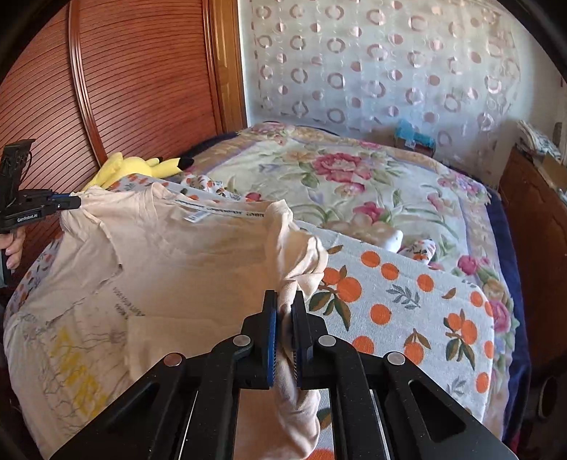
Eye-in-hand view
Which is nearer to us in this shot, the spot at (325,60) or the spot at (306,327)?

Depth-wise, of the spot at (325,60) and the spot at (306,327), the nearer is the spot at (306,327).

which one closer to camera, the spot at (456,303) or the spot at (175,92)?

Depth-wise, of the spot at (456,303) and the spot at (175,92), the nearer is the spot at (456,303).

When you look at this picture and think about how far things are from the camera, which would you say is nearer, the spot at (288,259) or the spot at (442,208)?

Weighing the spot at (288,259) against the spot at (442,208) for camera distance, the nearer is the spot at (288,259).

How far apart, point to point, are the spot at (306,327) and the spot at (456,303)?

The distance of the spot at (306,327) from the spot at (456,303) is about 6.7 inches.

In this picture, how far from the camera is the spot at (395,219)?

The camera's distance to the spot at (395,219) comes out to 24.8 inches.

